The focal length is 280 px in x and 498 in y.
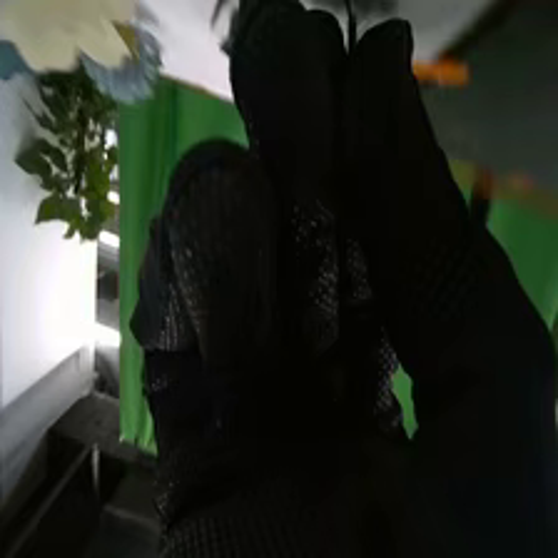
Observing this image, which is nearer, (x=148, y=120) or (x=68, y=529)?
(x=148, y=120)

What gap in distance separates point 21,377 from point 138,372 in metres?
1.883

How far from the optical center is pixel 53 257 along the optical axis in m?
2.580

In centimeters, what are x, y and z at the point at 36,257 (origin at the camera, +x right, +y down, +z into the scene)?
(-214.1, -9.4, 243.0)

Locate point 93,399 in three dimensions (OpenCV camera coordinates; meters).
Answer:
(-2.048, 0.753, 3.036)

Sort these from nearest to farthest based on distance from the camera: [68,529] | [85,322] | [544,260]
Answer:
[544,260] → [68,529] → [85,322]

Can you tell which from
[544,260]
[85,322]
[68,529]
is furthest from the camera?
[85,322]

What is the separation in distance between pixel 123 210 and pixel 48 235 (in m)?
1.834

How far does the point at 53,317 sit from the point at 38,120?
1.019 metres

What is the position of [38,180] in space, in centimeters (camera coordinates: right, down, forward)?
(-206.3, -46.0, 236.7)

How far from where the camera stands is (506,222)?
1149mm

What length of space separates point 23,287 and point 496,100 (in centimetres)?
318.9

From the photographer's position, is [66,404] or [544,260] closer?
[544,260]

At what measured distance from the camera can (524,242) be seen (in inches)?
44.90

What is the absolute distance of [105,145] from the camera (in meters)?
2.536

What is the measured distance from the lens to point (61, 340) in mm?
2763

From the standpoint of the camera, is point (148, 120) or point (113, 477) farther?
point (113, 477)

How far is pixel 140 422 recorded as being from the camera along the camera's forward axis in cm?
140.5

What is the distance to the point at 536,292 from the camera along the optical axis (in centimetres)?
114.8

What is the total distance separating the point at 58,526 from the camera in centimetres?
221.7

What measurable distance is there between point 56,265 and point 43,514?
1214 millimetres

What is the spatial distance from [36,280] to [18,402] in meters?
0.608

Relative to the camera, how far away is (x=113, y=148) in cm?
255.3
